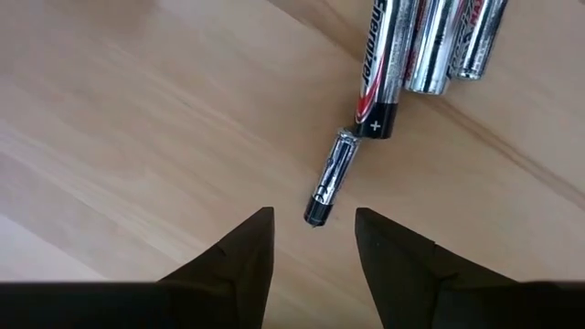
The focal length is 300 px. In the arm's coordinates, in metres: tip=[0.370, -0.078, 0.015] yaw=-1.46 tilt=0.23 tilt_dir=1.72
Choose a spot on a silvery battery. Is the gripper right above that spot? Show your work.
Silvery battery: at (440, 27)
Spot straight below the gripper: (327, 201)
Error right in the picture ≈ 0.032 m
Error up in the picture ≈ 0.065 m
Picture right, in the arm's axes = (cos(yaw), sin(yaw)) = (cos(-1.46), sin(-1.46)) = (0.111, -0.994)
Picture up, in the arm's axes = (-sin(yaw), cos(yaw)) = (0.994, 0.111)
Move = error right × picture right + error up × picture up = 0.032 × (0.111, -0.994) + 0.065 × (0.994, 0.111) = (0.068, -0.025) m
New position = tip + move = (0.370, -0.078) + (0.068, -0.025) = (0.438, -0.103) m
Length of the move = √(0.068² + (-0.025)²) = 0.072 m
Lined up (within 0.02 m)? 0.072 ≥ 0.02, so no
